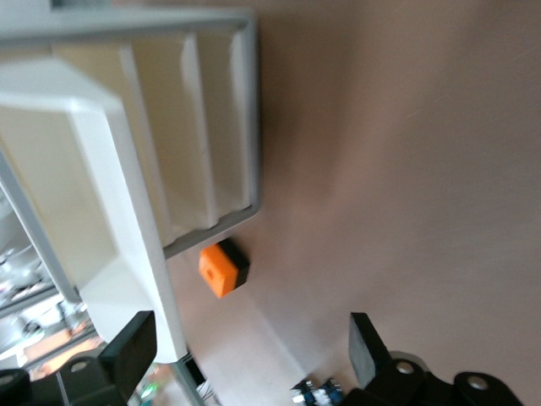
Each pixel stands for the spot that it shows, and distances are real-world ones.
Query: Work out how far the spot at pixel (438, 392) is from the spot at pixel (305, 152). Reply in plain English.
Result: That's roughly 327 millimeters.
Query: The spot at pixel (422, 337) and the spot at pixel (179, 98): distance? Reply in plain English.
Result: Looks like 384 millimeters.
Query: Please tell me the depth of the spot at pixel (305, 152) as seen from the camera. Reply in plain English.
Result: Its depth is about 402 millimeters.
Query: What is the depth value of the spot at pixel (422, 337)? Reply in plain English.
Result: 362 millimeters.
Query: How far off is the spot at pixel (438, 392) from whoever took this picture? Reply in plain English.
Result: It's roughly 99 millimeters from the lens.
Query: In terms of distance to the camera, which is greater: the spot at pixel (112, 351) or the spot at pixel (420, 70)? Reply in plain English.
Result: Farther: the spot at pixel (420, 70)
